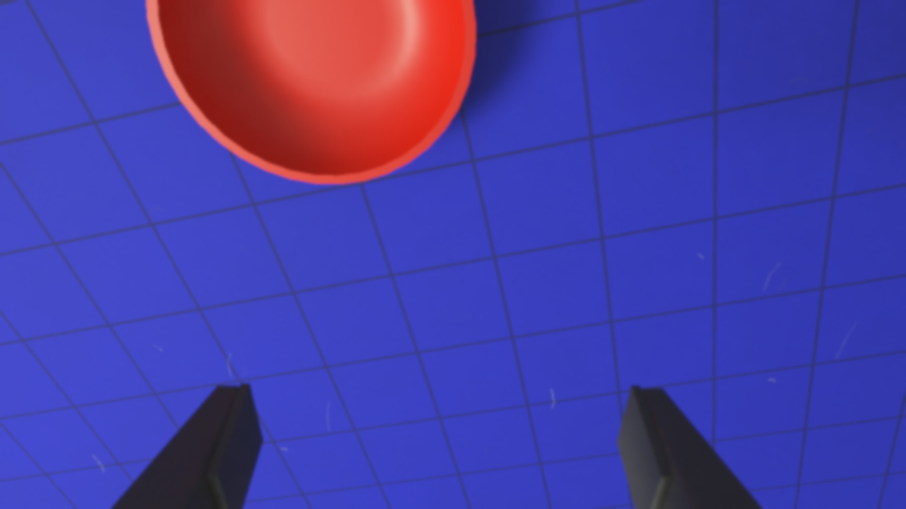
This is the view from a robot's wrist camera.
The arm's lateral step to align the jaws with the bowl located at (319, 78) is 0.041 meters to the left.
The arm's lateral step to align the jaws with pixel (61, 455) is 0.196 meters to the left.
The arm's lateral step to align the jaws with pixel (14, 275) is 0.177 meters to the left.
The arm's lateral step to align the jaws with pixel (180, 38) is 0.078 meters to the left.
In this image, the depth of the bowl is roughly 0.202 meters.
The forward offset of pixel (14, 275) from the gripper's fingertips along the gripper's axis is 0.125 meters.
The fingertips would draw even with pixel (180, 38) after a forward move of 0.107 meters.
